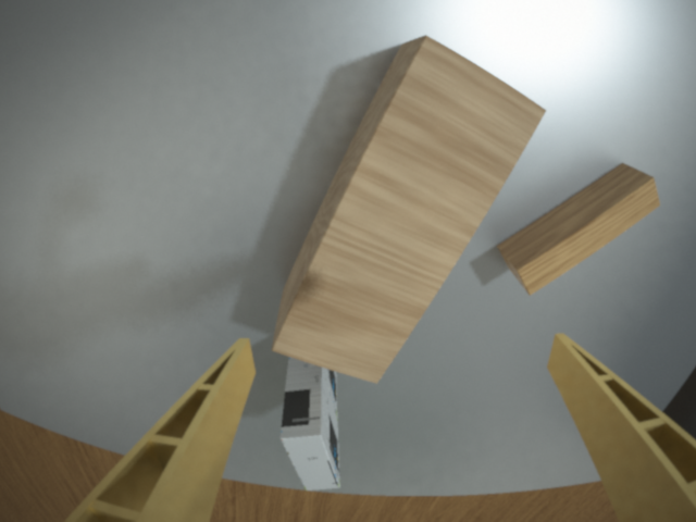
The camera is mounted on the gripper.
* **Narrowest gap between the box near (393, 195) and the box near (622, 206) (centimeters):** 7.2 cm
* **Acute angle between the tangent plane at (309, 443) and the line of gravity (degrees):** 89°
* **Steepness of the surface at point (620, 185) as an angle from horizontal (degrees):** 90°
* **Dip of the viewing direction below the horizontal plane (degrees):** 63°
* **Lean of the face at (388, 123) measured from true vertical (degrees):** 90°
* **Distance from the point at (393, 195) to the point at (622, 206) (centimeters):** 20.9 cm
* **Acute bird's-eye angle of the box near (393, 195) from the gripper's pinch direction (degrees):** 63°
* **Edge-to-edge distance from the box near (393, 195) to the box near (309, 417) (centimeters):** 1.4 cm
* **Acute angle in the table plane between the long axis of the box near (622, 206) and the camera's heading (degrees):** 58°
